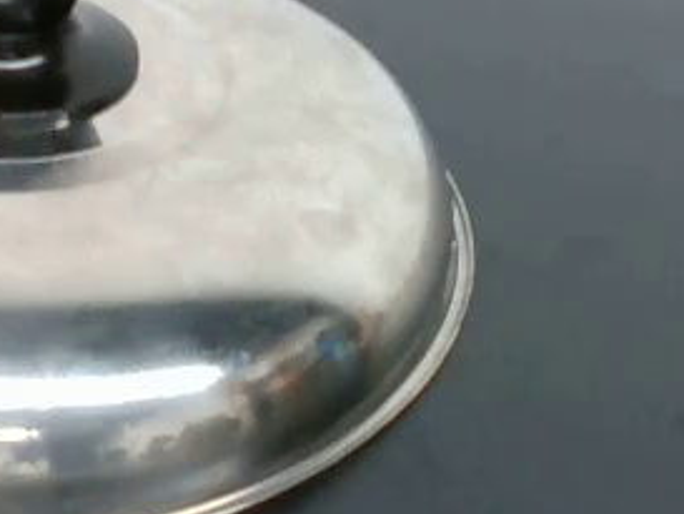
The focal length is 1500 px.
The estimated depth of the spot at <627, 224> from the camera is 0.379 metres.
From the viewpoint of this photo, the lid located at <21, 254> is 0.294 metres away.
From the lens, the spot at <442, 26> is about 0.448 metres away.
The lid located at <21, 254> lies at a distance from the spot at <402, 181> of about 0.090 metres.
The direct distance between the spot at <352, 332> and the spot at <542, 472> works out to 0.049 metres.
